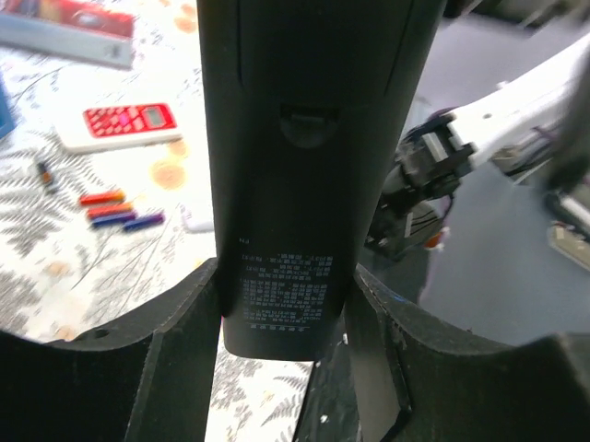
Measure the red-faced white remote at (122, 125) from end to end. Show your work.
Physical span ≈ 12.5 cm
Opposite edges: (58, 134), (174, 118)
Span in pixels = sqrt((174 - 58)^2 + (134 - 118)^2) = 117 px
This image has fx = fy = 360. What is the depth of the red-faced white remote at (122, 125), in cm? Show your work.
Distance from the camera = focal length * physical span / span in pixels = 360 * 12.5 / 117 = 38.5 cm
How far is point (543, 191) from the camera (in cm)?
75.7
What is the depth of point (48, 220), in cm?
34.6
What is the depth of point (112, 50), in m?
0.438
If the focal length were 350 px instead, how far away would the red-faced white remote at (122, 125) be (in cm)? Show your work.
Distance from the camera = focal length * physical span / span in pixels = 350 * 12.5 / 117 = 37.4 cm
